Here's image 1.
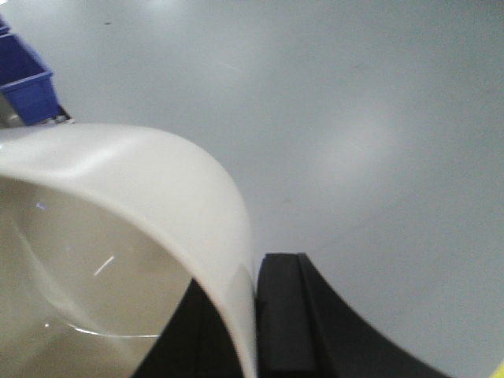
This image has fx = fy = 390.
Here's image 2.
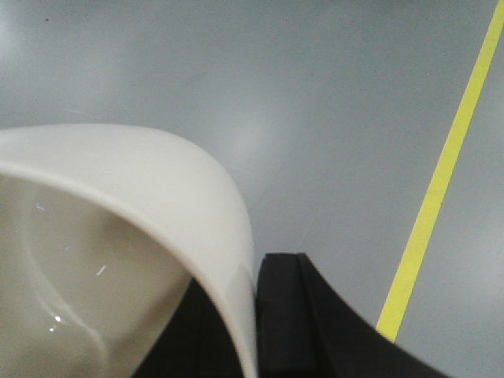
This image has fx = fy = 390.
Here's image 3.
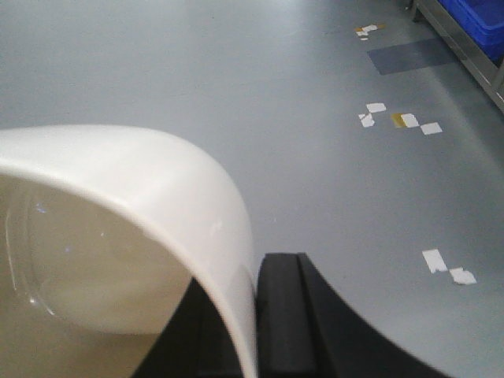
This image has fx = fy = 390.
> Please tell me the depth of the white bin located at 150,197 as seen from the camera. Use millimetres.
89 mm
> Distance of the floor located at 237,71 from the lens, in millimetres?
1704 mm
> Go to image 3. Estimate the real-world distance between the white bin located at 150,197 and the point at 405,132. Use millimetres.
1430 mm
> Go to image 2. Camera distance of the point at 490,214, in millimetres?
1164 mm
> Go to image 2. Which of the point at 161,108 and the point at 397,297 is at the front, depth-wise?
the point at 397,297
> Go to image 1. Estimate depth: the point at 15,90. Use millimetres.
1294 mm
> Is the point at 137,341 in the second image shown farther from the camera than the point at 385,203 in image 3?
nope
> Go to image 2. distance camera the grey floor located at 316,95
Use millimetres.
1529 mm
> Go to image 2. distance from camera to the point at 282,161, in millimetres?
1362 mm
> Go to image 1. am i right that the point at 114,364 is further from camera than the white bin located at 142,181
yep
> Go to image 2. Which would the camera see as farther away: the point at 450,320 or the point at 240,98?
the point at 240,98
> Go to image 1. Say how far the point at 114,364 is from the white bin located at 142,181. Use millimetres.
99 mm
